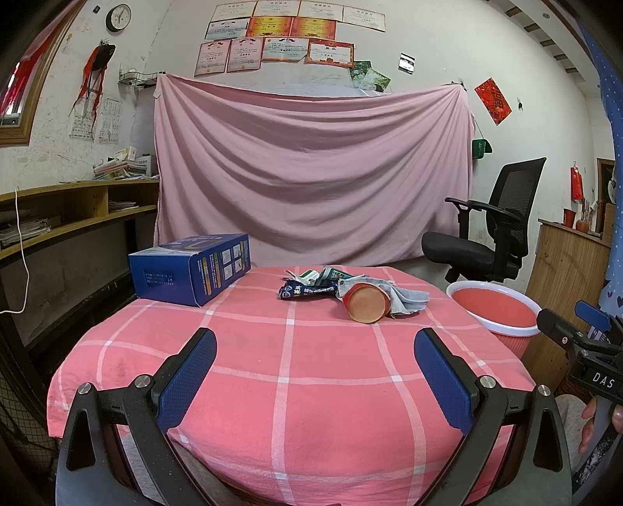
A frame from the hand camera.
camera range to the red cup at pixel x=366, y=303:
28.5cm.
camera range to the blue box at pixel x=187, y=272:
28.1cm.
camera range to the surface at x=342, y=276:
38.9cm.
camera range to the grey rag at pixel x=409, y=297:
34.3cm.
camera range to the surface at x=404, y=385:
18.6cm.
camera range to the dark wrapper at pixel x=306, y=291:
35.5cm.
